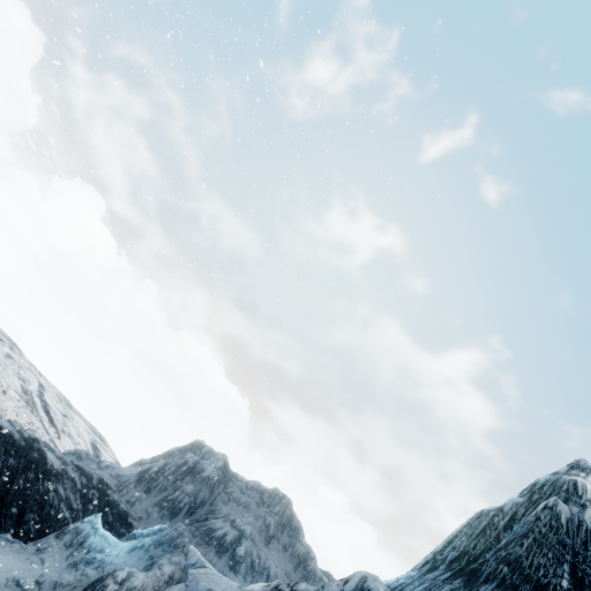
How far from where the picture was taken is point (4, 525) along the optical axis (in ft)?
50.0

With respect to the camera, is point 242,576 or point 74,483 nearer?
point 74,483

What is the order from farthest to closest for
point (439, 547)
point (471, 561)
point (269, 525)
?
point (269, 525) → point (439, 547) → point (471, 561)

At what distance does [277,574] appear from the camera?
32.4 metres

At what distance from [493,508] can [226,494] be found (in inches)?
855

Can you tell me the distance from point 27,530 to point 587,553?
74.2ft

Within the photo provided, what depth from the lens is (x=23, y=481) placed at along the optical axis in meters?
17.3

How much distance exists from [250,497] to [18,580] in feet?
91.0

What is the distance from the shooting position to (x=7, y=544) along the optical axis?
12.2m

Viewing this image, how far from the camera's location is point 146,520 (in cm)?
3046

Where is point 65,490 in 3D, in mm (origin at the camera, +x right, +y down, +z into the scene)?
(-12058, 10205, 20776)

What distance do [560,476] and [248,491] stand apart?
23.8 metres

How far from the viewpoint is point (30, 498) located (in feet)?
56.7

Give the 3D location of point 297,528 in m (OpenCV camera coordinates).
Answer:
(-0.09, 20.39, 37.14)

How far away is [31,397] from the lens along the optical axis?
42683 millimetres

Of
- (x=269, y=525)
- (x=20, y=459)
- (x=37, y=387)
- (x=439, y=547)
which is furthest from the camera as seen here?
(x=37, y=387)

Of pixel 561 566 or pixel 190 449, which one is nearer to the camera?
pixel 561 566

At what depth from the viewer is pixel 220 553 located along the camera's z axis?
27360 mm

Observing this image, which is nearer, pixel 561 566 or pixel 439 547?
pixel 561 566

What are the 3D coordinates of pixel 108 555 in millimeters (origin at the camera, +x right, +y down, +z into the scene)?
(-6098, 8437, 13003)

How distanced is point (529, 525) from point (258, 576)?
62.7 ft

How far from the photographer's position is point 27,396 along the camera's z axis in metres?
41.6

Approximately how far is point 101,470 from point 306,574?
62.2 feet
